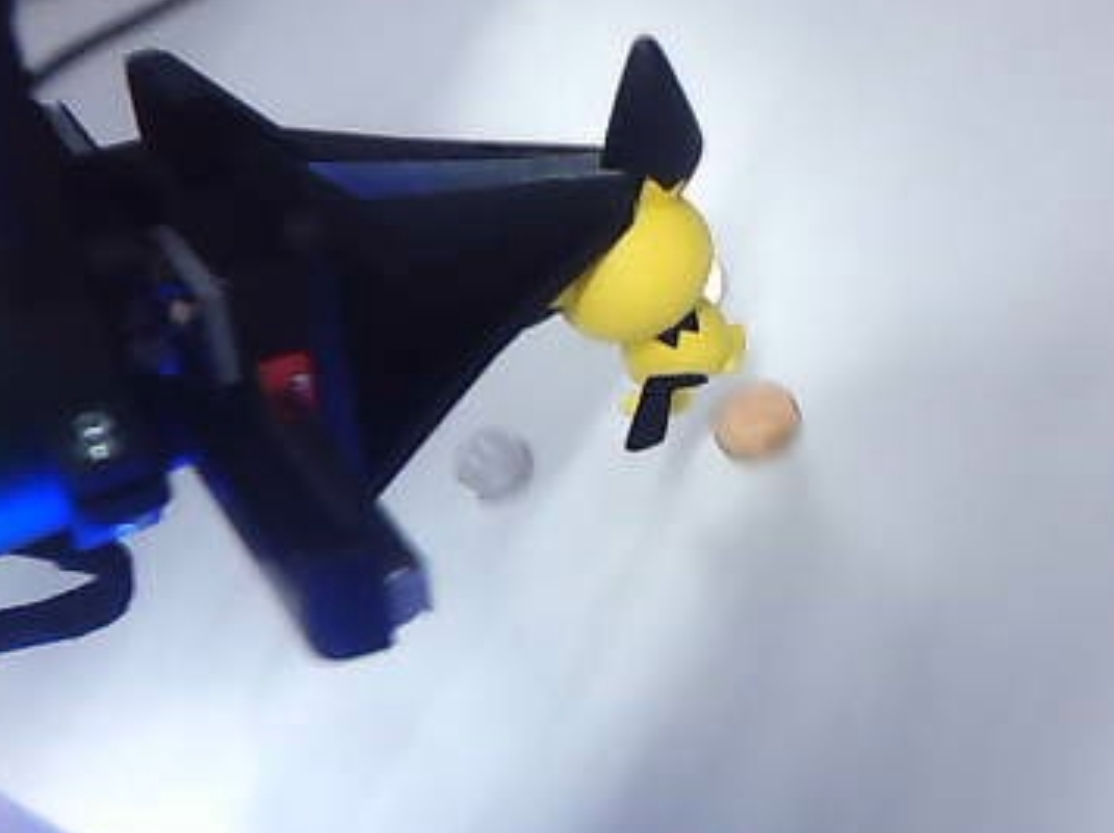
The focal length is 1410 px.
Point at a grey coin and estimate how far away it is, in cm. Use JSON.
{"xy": [494, 463], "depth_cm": 34.1}
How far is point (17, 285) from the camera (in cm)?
19.4
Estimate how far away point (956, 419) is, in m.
0.309
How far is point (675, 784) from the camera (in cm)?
29.2
